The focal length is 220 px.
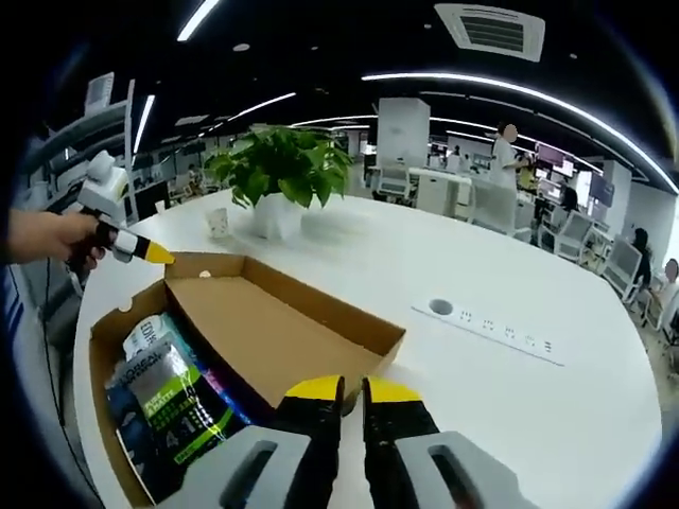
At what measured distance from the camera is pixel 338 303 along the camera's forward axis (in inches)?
10.76

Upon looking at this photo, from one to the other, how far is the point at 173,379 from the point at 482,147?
280.38 inches

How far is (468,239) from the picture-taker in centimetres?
63.3

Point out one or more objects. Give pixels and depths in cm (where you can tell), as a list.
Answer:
- white plant pot [278,217]: 54.4 cm
- white table [552,403]
- cardboard shoe box [117,350]

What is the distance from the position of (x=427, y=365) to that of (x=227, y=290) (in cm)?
29.1

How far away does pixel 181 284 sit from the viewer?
0.245 m

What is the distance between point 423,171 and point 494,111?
3.753 metres

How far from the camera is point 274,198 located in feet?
1.653

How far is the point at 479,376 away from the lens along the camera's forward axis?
0.747 ft

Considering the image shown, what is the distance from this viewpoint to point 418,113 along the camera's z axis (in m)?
4.265

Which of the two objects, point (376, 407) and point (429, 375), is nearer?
point (376, 407)

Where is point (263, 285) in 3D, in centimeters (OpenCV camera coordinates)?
(-13.9, 2.1, 33.8)

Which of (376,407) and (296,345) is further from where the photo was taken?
(296,345)

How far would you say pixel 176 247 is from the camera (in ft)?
1.769

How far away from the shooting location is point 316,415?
2.72 inches

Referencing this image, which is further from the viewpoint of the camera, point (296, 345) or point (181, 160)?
point (181, 160)

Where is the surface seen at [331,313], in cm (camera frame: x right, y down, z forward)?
(-2.5, 5.1, 27.9)

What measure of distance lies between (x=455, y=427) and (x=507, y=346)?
6.50 inches
